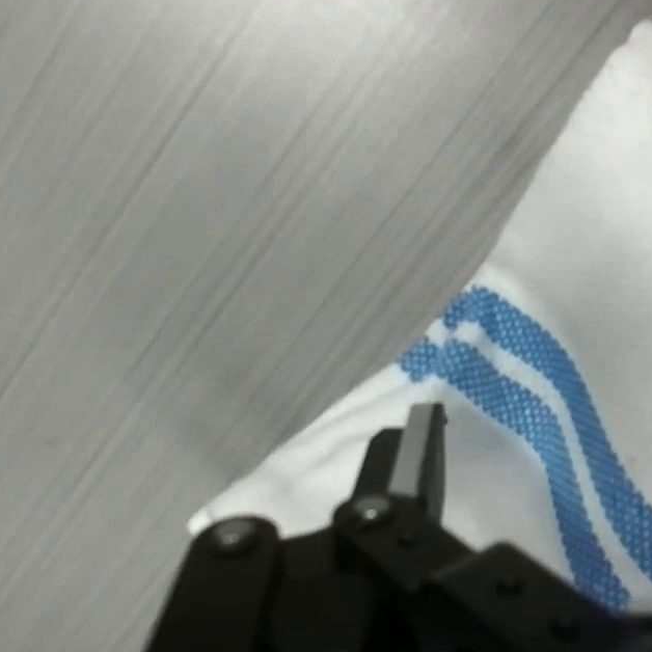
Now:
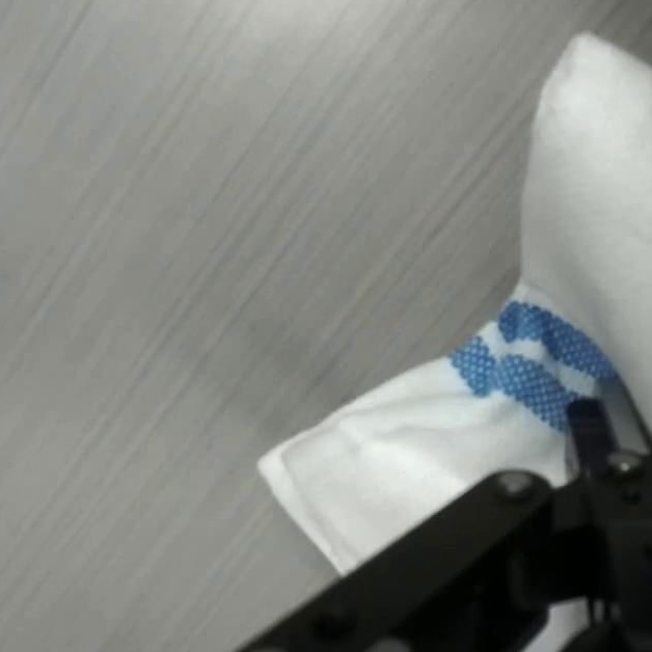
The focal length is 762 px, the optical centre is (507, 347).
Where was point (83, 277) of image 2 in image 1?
[134, 447]
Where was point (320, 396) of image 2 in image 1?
hidden
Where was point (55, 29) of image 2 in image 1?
[117, 193]
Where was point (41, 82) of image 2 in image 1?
[99, 247]
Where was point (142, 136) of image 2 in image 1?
[204, 303]
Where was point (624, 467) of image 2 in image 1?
on the gripper
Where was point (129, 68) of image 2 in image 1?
[193, 233]
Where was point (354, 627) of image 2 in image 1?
on the gripper
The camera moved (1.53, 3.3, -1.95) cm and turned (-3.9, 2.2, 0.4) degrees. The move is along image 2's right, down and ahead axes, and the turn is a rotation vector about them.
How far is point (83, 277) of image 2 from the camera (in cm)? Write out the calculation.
Match in image 1: (134, 447)
Lens distortion: small
With the camera's turn undone = (134, 447) rotated by (3.9, -2.2, -0.4) degrees = (100, 399)
Disparity in y = 399 - 277 = 122 px
Pixels from centre = 399 - 347 = 52 px
Depth = (focal length · move down - pixels from centre · move ahead) / disparity = (762 · 3.3 - 52 · (-1.95)) / 122 = (2514.6 - (-101.4)) / 122 = 2616 / 122 = 21.4 cm
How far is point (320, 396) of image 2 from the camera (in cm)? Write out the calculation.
Match in image 1: hidden, so can't triangulate
Depth ≈ 22.3 cm
